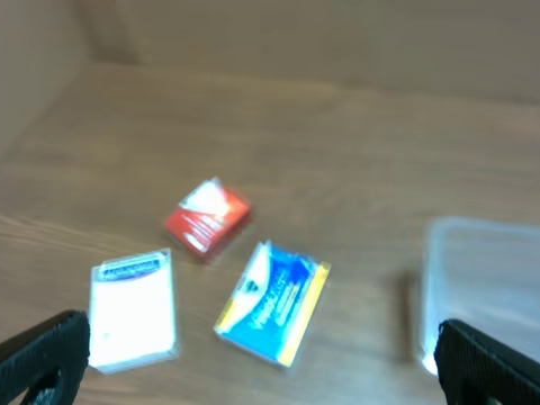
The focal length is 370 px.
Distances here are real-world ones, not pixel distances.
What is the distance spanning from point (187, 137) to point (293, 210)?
21.9cm

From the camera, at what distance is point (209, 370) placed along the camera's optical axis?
14.65 inches

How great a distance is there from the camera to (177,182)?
524 mm

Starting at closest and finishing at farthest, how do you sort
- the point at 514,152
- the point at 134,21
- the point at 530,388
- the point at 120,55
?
the point at 530,388, the point at 514,152, the point at 134,21, the point at 120,55

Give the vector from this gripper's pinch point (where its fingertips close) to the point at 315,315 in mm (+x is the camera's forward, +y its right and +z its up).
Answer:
(308, 53, -91)

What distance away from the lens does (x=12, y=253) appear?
18.23 inches

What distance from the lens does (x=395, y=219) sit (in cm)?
47.3

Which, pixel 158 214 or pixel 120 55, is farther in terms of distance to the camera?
pixel 120 55

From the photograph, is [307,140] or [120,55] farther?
[120,55]

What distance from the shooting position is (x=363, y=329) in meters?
0.39

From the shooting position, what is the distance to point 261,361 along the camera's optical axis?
0.38 meters

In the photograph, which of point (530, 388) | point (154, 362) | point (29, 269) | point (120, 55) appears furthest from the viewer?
point (120, 55)

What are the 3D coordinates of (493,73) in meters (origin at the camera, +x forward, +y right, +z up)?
(0.574, 0.348, 0.201)

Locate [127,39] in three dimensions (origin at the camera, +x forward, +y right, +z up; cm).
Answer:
(67.2, -26.6, 30.3)

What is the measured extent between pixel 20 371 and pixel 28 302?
0.43 metres

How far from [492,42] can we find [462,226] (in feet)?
1.14

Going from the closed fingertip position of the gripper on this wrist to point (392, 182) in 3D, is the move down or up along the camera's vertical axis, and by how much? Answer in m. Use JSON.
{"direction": "up", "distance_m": 0.061}

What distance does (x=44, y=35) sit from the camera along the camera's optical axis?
60.9 centimetres

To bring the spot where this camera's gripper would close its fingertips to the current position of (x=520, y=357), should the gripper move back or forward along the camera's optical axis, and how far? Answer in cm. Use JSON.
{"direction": "back", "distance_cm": 2.4}

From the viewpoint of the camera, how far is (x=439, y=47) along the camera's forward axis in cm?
55.9

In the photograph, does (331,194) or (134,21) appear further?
(134,21)

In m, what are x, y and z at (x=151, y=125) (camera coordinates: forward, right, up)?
(0.602, -0.197, 0.128)

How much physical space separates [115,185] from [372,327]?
1.297 ft

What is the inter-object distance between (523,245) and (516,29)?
0.31m

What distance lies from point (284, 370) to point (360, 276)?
13.8 centimetres

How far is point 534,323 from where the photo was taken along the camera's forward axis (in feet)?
1.28

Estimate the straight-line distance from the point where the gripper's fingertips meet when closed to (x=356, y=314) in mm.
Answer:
334
